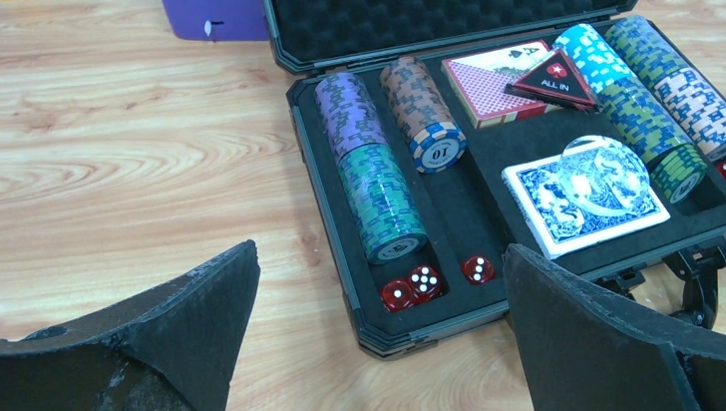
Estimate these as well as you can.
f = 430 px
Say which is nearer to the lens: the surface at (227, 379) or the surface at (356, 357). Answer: the surface at (227, 379)
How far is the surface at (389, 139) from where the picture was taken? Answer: 0.298 meters
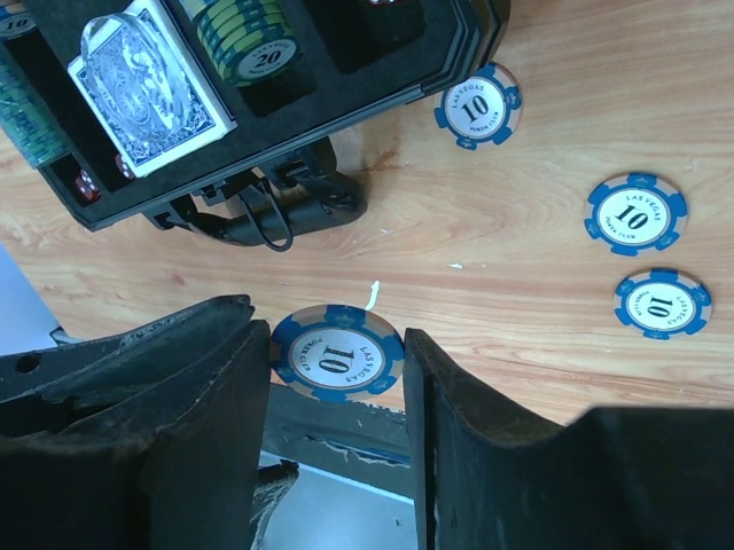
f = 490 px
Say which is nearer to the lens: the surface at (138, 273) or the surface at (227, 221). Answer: the surface at (227, 221)
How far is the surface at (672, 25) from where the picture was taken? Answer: 0.173 meters
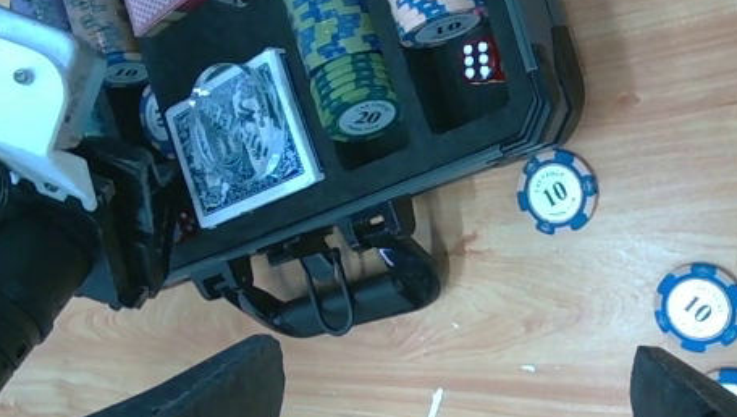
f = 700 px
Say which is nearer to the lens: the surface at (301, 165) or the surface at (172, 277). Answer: the surface at (301, 165)
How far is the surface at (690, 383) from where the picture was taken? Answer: 0.102 meters
